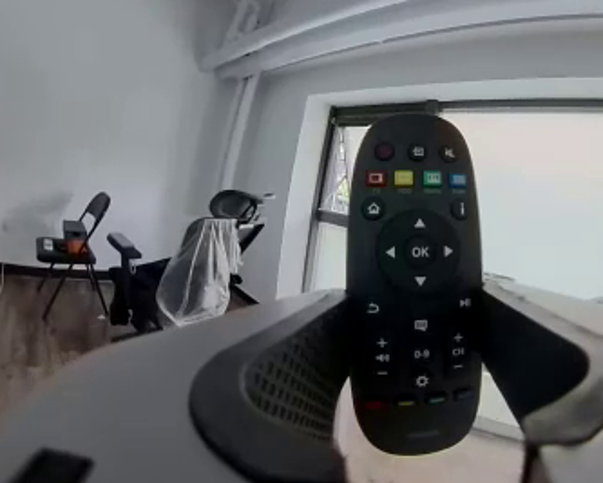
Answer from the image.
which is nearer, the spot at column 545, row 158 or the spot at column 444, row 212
The spot at column 444, row 212

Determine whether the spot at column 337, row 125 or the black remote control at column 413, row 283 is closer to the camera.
The black remote control at column 413, row 283

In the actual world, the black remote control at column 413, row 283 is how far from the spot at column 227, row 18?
3.13 m

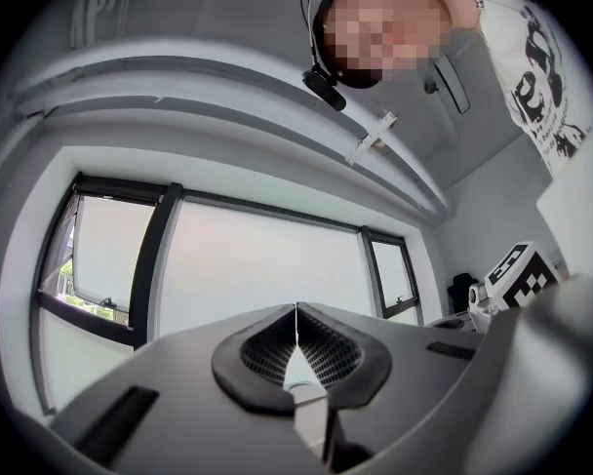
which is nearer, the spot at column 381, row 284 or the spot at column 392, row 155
The spot at column 392, row 155

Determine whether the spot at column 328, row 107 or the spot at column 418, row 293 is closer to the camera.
The spot at column 328, row 107

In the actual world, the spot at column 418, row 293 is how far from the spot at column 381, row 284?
0.89 m

